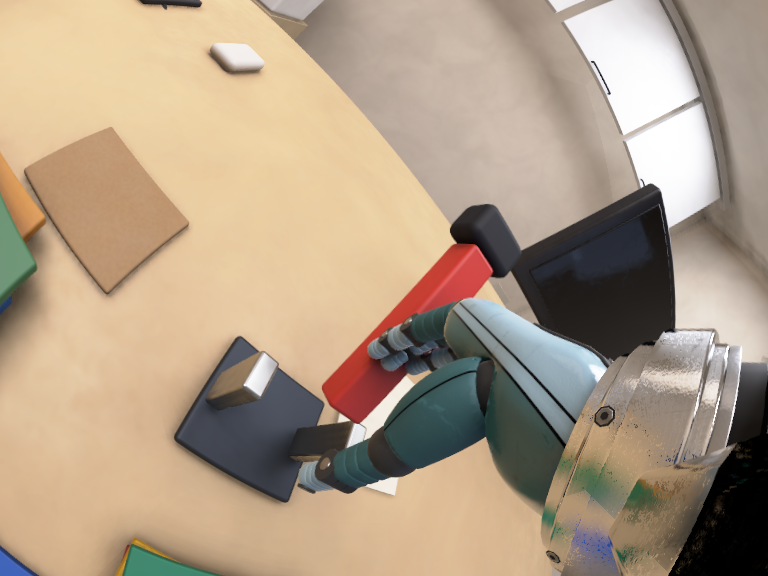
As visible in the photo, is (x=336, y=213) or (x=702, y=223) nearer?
(x=336, y=213)

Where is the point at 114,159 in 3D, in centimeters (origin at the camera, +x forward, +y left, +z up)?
(21.5, 30.1, 14.4)

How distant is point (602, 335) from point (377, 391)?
2.594 feet

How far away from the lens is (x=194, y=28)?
15.39 inches

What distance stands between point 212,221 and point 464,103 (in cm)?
235.6

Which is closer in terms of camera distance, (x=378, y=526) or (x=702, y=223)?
(x=378, y=526)

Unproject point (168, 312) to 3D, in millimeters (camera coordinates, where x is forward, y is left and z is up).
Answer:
(236, 208, -24)

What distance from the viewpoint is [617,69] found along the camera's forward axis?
1149 mm

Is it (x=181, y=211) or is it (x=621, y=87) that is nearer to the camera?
(x=181, y=211)

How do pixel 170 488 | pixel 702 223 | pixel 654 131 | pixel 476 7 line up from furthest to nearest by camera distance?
pixel 702 223
pixel 476 7
pixel 654 131
pixel 170 488

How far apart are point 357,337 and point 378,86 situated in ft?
7.75

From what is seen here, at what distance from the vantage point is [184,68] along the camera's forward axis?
1.130 ft

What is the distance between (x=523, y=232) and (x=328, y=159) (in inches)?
97.11

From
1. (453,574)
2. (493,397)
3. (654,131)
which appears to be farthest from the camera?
(654,131)

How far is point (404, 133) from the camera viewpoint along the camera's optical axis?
2279mm

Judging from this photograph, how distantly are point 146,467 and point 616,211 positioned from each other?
0.83 meters

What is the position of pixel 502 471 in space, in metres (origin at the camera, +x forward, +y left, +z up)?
(0.059, -0.029, -0.044)

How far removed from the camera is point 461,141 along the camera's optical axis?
222.0 cm

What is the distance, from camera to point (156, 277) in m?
0.24

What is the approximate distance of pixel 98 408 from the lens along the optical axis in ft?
0.48

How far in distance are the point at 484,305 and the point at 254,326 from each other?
0.915 ft

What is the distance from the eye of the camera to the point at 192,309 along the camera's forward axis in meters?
0.26

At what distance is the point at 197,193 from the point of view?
310 millimetres
